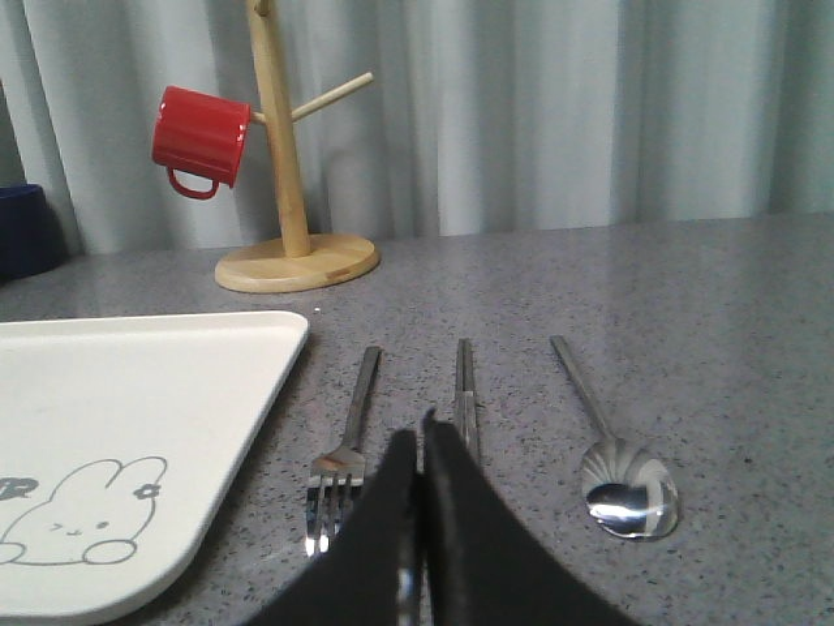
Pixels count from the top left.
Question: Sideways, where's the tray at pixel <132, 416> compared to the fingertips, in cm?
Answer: 15.8 to the left

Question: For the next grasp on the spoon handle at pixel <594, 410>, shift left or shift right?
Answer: right

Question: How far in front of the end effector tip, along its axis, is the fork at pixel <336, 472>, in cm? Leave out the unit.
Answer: 12.8

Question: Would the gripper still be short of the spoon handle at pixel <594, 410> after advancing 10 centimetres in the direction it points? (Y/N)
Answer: Y

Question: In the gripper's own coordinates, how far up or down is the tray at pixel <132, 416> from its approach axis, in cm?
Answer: 11.3 down

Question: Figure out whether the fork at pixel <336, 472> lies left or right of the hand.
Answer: left

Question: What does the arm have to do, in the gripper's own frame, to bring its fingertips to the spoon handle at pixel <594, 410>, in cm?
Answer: 8.8 to the right, 9.7 down, 18.8 forward

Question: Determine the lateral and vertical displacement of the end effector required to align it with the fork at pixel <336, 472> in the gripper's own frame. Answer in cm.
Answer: 3.6 to the left, 9.2 down

